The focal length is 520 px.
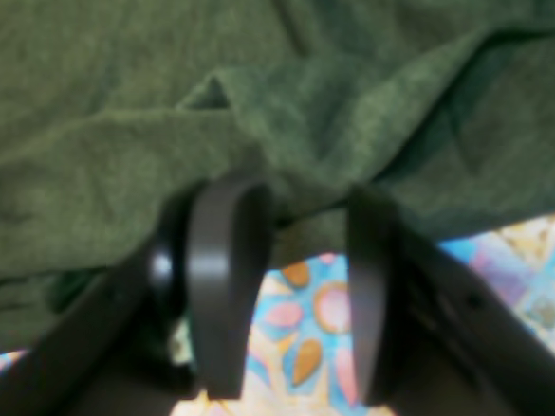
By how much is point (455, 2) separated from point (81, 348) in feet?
0.457

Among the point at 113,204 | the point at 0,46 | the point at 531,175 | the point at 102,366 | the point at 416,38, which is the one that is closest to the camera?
the point at 102,366

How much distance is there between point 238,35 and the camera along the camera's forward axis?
0.202 metres

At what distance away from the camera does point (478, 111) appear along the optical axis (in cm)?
14.6

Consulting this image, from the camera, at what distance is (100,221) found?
0.205 metres

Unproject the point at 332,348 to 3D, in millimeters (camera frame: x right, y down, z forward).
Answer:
(18, 46, 168)

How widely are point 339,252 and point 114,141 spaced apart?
0.104 meters

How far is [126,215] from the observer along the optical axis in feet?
0.648

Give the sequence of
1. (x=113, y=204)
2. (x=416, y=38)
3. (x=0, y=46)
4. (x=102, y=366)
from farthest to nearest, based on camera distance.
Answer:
(x=0, y=46) > (x=113, y=204) > (x=416, y=38) > (x=102, y=366)

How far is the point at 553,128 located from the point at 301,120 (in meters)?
0.066

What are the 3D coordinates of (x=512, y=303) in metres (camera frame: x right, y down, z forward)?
(0.064, 0.026, 0.139)

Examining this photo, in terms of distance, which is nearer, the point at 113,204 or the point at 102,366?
the point at 102,366

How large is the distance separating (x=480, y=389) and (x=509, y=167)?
3.47 inches

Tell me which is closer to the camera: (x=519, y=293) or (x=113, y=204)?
(x=519, y=293)

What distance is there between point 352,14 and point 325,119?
4.7 cm

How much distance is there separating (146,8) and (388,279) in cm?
19.3

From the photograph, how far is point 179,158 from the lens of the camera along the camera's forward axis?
0.184 meters

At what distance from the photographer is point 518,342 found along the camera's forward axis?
0.069m

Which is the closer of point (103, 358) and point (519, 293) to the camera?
point (103, 358)

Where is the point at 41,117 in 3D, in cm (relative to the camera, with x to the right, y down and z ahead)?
(-12.1, -4.6, 27.5)

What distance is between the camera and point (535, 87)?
0.455 feet

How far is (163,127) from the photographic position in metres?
0.191

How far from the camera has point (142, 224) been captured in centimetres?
19.2
